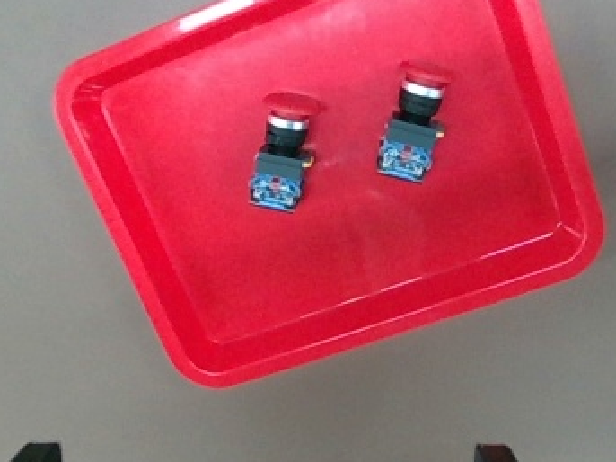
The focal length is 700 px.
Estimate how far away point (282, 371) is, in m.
0.554
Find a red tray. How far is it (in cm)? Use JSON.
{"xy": [166, 74], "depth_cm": 49.8}
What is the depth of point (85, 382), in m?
0.569
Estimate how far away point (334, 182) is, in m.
0.510
